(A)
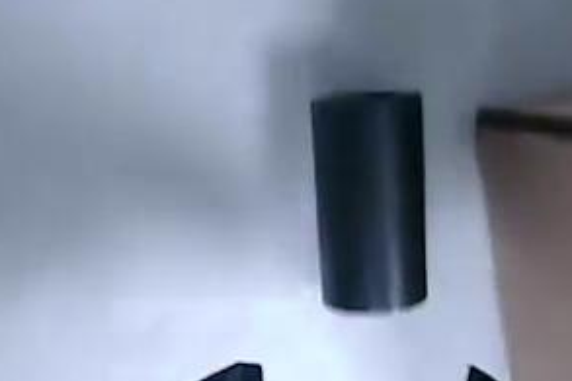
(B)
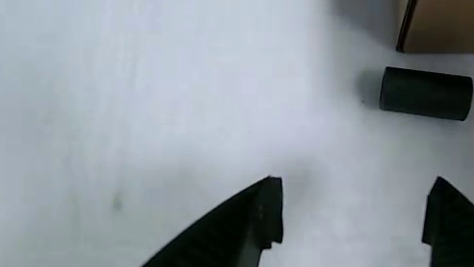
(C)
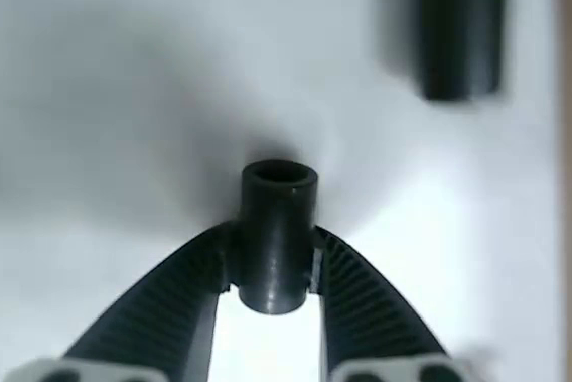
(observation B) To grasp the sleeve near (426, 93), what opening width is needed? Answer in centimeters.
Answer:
1.8
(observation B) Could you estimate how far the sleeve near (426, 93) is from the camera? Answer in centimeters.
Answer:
17.8
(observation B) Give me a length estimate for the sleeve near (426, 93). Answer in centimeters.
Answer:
3.5
